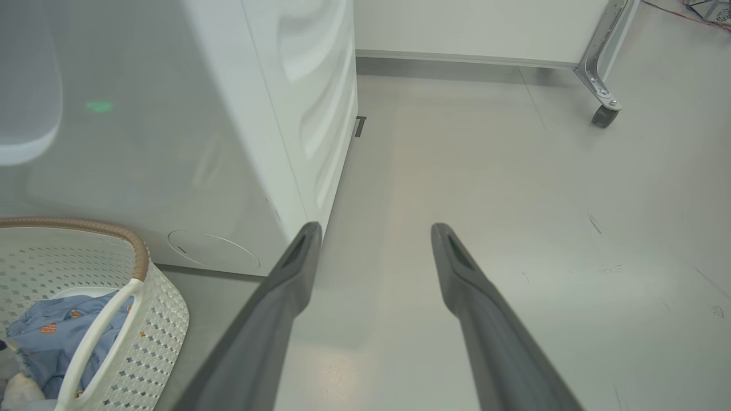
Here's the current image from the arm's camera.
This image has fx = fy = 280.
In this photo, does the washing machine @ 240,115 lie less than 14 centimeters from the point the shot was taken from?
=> No.
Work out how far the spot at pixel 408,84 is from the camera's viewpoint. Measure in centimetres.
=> I'd estimate 83.6 centimeters.
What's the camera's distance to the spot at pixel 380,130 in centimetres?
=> 68.7 centimeters from the camera.
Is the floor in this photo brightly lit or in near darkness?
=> The floor is brightly lit.
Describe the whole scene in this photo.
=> Two grey gripper fingers reach over a smooth, pale grey floor. On the left are a large white appliance and a white perforated basket with fabric in it. At the back stands a white panel with a metal leg on a dark caster.
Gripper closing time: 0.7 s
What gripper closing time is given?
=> 0.7 s
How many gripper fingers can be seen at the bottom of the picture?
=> Two gripper fingers can be seen.
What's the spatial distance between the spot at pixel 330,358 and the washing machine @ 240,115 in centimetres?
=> Straight line: 30.0 centimeters.
